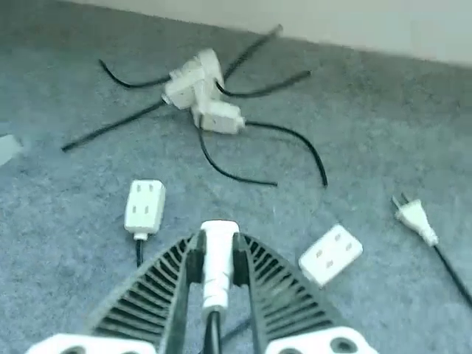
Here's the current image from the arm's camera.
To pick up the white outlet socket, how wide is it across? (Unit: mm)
35

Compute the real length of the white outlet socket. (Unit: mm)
56

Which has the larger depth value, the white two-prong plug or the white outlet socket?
white outlet socket

